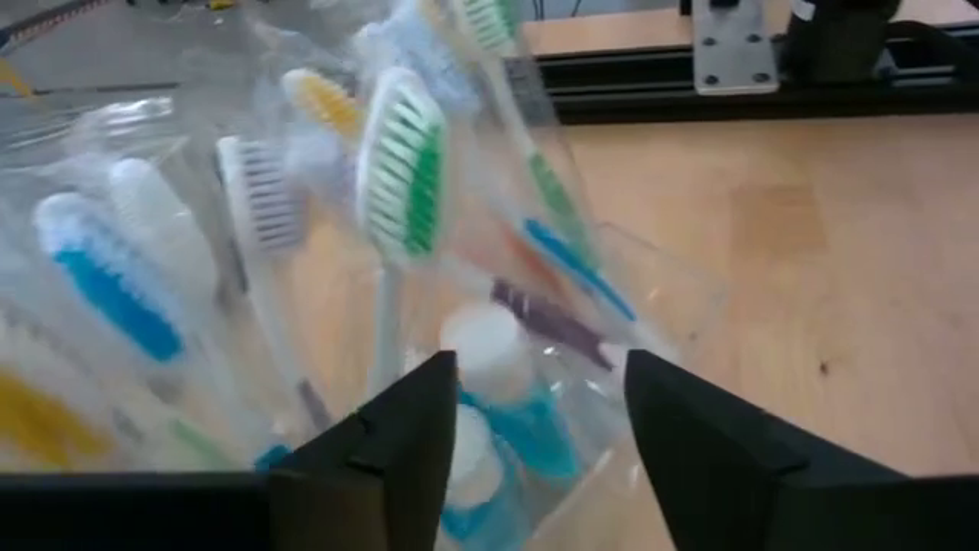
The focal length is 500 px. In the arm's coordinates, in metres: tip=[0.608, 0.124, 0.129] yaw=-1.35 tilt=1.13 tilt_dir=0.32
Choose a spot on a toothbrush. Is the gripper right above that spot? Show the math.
Toothbrush: at (403, 152)
Going straight down, the gripper lands at: (581, 534)
Error right in the picture ≈ -0.024 m
Error up in the picture ≈ 0.035 m
Picture right, in the arm's axes = (cos(yaw), sin(yaw)) = (cos(-1.35), sin(-1.35)) = (0.219, -0.976)
Picture up, in the arm's axes = (-sin(yaw), cos(yaw)) = (0.976, 0.219)
Move = error right × picture right + error up × picture up = -0.024 × (0.219, -0.976) + 0.035 × (0.976, 0.219) = (0.029, 0.031) m
Goal = tip + move = (0.608, 0.124) + (0.029, 0.031) = (0.637, 0.155) m
Distance to move = √(0.029² + 0.031²) = 0.042 m
Lined up (within 0.02 m)? 0.042 ≥ 0.02, so no
